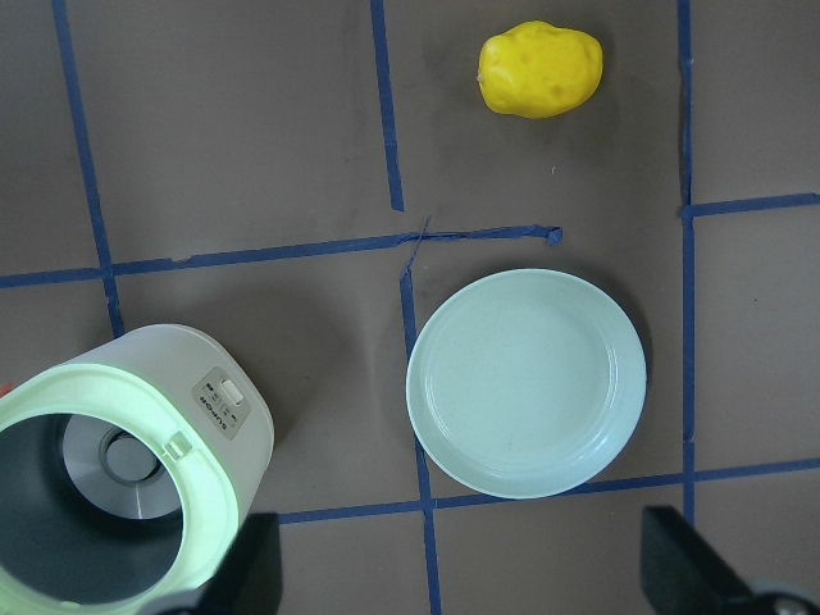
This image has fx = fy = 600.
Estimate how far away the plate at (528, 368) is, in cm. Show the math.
Physical span ≈ 19.9 cm
Edge pixels: (406, 383), (645, 383)
Span in the image = 645 − 406 = 239 px
Depth = focal length × physical span / span in the image = 600 × 19.9 / 239 = 50.0 cm
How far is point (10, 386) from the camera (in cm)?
50.5
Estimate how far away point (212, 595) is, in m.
0.111
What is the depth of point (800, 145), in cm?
48.3
